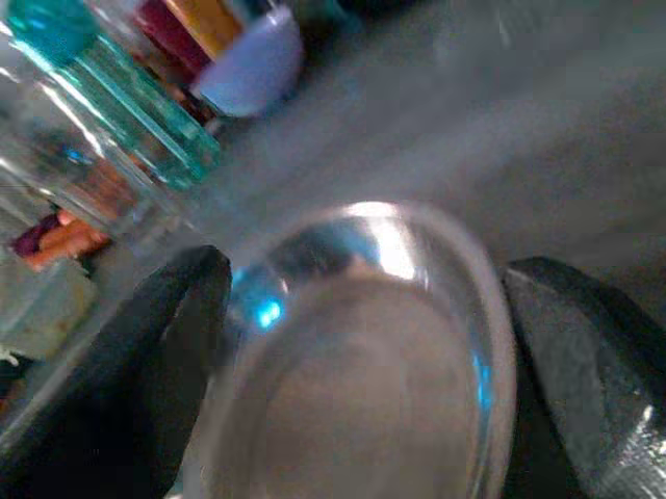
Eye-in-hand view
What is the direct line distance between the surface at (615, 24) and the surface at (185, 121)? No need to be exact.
I get 36 centimetres.
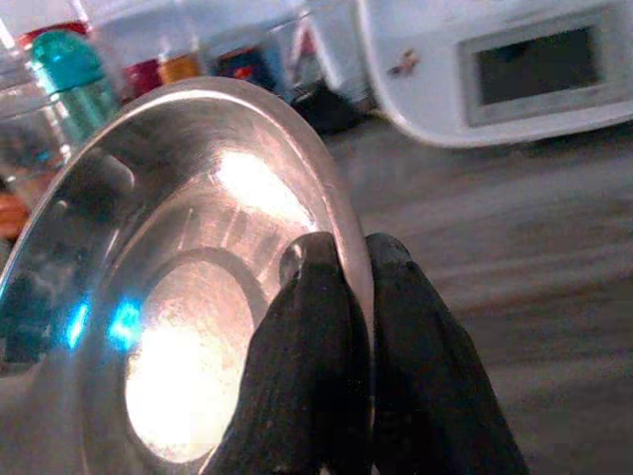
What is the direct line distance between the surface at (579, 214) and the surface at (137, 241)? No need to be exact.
I get 24 centimetres.
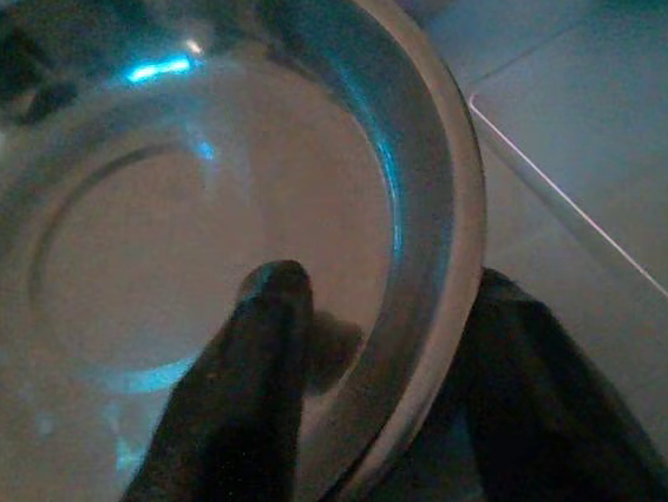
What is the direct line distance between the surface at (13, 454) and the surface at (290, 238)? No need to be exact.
I get 8 centimetres.
